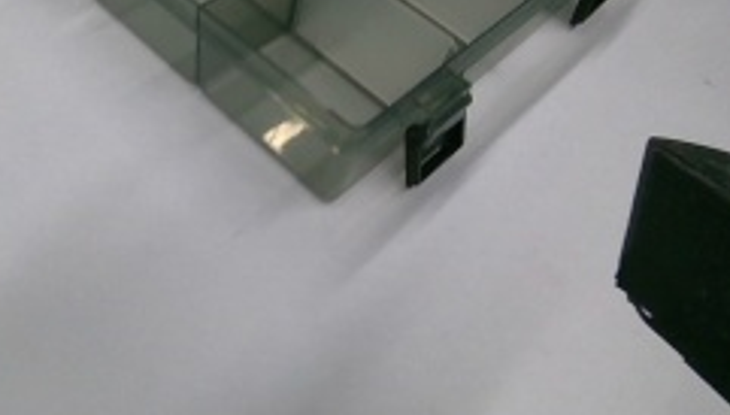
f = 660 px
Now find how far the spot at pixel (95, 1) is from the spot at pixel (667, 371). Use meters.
0.230 m
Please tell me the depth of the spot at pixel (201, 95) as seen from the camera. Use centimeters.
22.5 cm
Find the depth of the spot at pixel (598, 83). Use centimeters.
27.3 cm
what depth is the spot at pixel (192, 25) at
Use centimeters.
19.6 cm
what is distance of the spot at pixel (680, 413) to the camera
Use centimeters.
20.6 cm
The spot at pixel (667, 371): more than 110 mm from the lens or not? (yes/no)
yes
